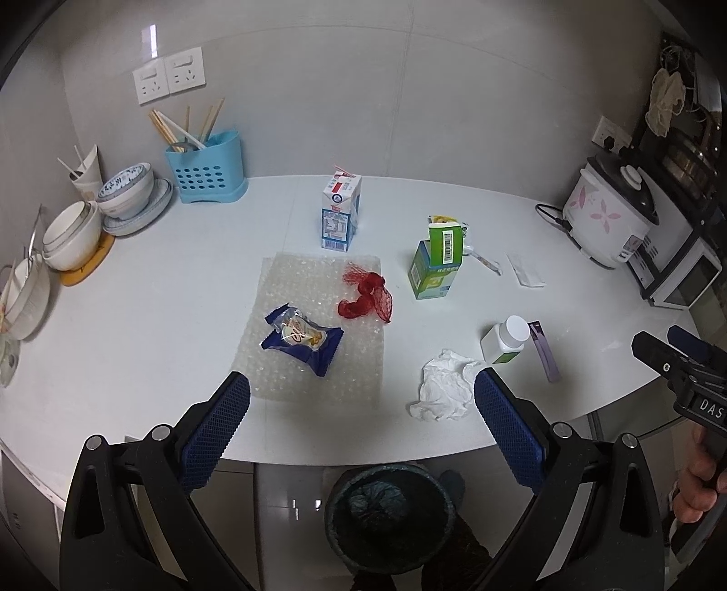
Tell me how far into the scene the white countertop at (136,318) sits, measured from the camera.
About 325 millimeters.

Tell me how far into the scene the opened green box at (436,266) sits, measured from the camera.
About 332 millimeters.

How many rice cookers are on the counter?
One rice cooker

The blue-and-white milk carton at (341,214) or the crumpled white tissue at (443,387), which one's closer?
The crumpled white tissue.

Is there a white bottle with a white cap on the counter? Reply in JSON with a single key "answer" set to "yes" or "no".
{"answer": "yes"}

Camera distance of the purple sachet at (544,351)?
About 352 millimeters.

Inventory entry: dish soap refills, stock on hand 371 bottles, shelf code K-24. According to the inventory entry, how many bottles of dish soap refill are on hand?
There are 371 bottles of dish soap refill on hand.

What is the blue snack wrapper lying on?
A sheet of bubble wrap

